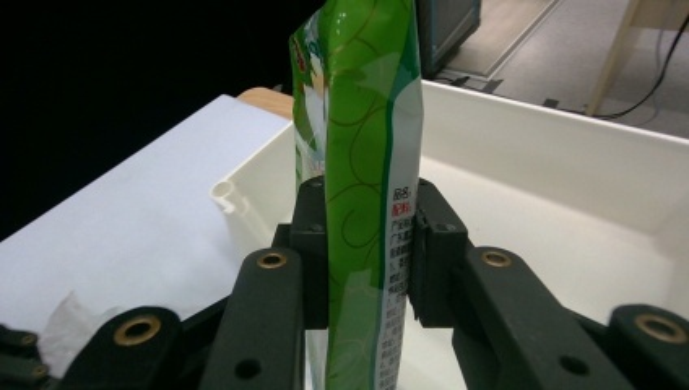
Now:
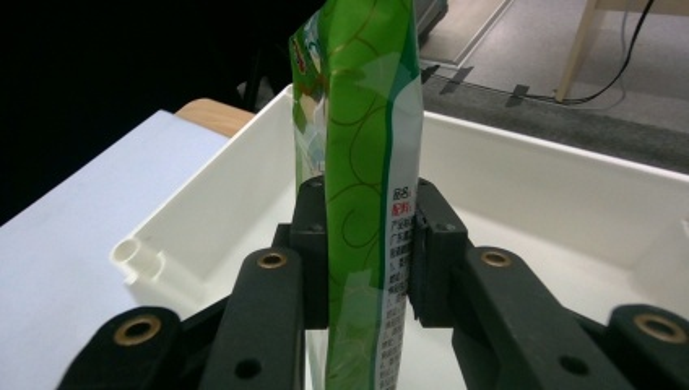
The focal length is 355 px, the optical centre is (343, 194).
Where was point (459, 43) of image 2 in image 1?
[489, 56]
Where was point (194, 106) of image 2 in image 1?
[251, 93]
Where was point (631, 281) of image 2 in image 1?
[655, 246]
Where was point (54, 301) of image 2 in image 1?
[140, 243]
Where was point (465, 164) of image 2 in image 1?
[508, 140]
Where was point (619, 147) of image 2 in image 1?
hidden
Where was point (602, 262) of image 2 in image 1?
[627, 228]
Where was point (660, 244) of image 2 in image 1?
[681, 208]
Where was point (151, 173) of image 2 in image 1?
[219, 145]
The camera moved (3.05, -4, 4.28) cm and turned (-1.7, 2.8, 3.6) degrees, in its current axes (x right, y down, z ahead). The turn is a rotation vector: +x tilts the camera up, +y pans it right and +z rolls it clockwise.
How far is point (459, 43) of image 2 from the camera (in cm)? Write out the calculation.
Same point in image 1: (489, 56)
Lens distortion: small
With the camera's turn undone = (489, 56) rotated by (1.7, -2.8, -3.6) degrees = (462, 38)
Shift in y = 38 − 43 = -5 px, too small to triangulate
Depth by eye ≈ 166.2 cm
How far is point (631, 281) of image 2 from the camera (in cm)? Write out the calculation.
Same point in image 1: (655, 246)
Lens distortion: small
With the camera's turn undone = (655, 246) rotated by (1.7, -2.8, -3.6) degrees = (627, 215)
Shift in y = 215 − 281 = -66 px
Pixels from centre = 215 − 194 = 21 px
Depth = (focal length × move down − pixels from centre × move ahead) ÷ shift = (355 × (-4) − 21 × 4.28) ÷ (-66) = (-1420 − 89.88) ÷ (-66) = -1509.88 ÷ (-66) = 22.9 cm
